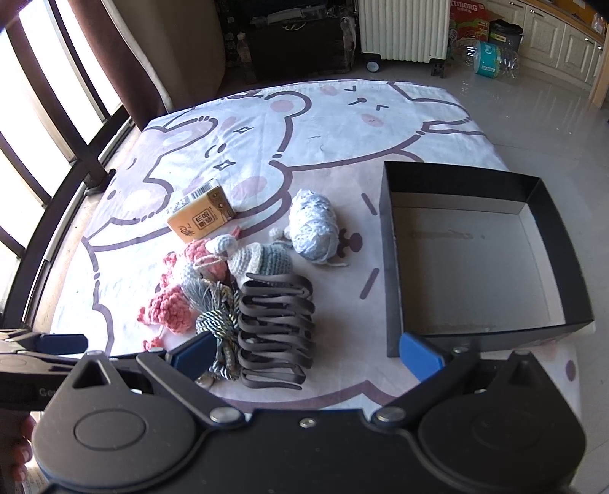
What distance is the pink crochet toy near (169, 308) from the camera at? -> The depth is 9.2 in.
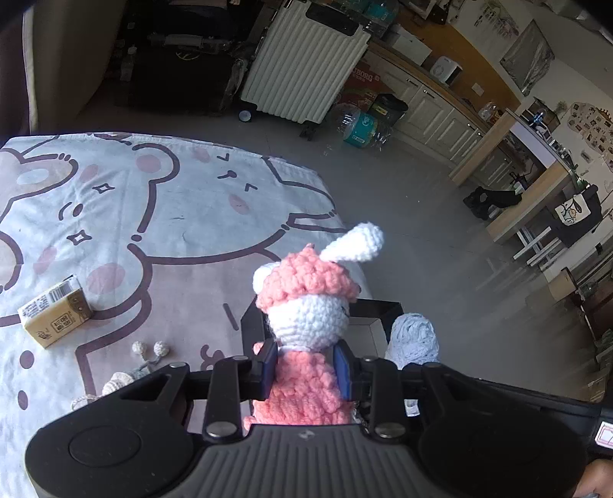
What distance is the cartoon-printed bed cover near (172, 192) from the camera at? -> The depth is 15.2 in.
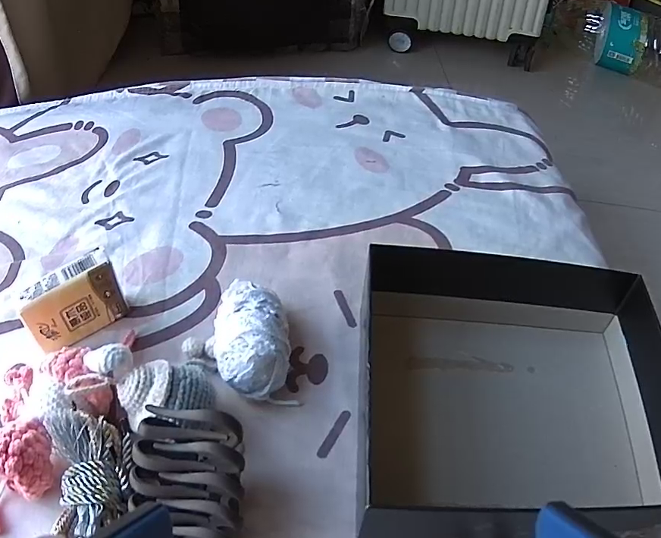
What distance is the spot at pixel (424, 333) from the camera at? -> The depth is 15.4 in.
